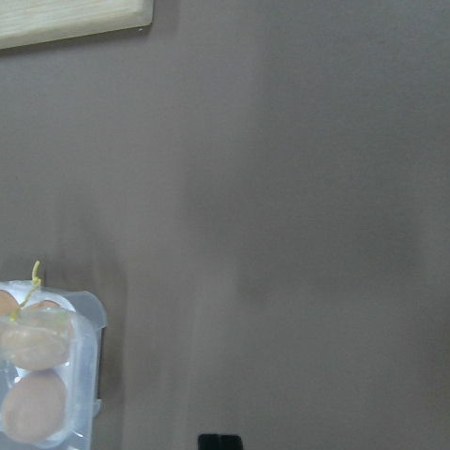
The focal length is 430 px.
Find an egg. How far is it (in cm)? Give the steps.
Position in the image: (32, 412)
Endpoints: (1, 407), (65, 407)
Size in the image = 65 - 1 = 64 px
Actual size ≈ 3.8 cm
Depth = focal length · actual size / size in the image = 430 · 3.8 / 64 = 25.5 cm
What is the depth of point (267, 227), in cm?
25.9
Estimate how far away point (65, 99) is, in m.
0.329
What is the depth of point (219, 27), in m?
0.273
